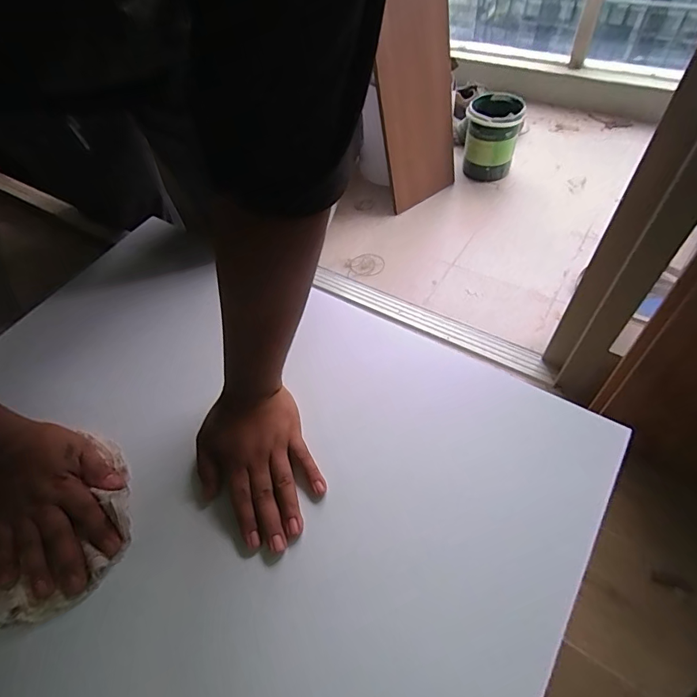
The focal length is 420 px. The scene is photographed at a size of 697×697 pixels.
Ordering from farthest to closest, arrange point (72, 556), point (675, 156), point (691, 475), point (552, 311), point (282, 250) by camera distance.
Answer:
point (552, 311), point (691, 475), point (675, 156), point (72, 556), point (282, 250)

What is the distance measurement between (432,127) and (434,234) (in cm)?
33.3

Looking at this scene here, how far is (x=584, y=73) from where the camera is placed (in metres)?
1.72

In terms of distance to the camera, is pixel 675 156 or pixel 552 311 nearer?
pixel 675 156

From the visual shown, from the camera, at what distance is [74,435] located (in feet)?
1.49

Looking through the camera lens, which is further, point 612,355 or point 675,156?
point 612,355

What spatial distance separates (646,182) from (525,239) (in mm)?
789

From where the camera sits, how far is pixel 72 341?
24.68 inches

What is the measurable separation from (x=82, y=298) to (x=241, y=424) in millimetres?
402

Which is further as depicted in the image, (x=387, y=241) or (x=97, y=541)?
(x=387, y=241)

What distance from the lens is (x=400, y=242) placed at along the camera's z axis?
133.2 cm

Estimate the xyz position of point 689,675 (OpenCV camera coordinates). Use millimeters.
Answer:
(510, 489, 633)

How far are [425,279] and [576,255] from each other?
46.9cm

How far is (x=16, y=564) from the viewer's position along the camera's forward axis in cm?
40.8

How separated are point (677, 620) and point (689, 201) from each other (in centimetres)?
63.7

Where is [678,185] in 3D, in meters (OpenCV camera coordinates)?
(0.443, -0.219, 0.567)

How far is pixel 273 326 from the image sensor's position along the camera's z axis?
0.37 metres

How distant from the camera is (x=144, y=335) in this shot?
669 millimetres

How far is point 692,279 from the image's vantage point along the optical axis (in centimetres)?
68.4

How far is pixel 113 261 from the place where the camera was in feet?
2.28

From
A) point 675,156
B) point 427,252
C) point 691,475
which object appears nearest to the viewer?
point 675,156

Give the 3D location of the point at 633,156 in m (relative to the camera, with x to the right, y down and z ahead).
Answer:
(1.066, -0.717, 1.578)

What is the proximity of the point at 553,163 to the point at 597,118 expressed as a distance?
354 mm
